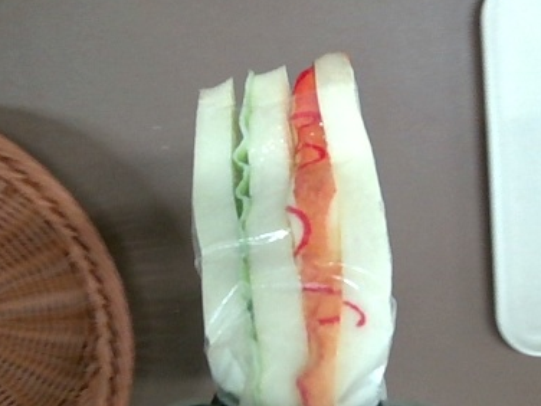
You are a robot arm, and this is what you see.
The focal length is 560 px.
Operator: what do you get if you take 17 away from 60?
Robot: 43
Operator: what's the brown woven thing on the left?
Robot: it looks like a round wicker basket.
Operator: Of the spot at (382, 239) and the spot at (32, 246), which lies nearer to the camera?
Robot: the spot at (382, 239)
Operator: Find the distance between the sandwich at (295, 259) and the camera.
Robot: 12.8 centimetres
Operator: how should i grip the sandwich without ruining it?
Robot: hold it gently with light, even pressure so the soft bread and filling don't get squashed.
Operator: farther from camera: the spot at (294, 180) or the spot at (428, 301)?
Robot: the spot at (428, 301)
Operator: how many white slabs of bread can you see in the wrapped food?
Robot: three
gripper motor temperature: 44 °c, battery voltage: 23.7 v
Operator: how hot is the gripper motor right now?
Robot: 44 °c
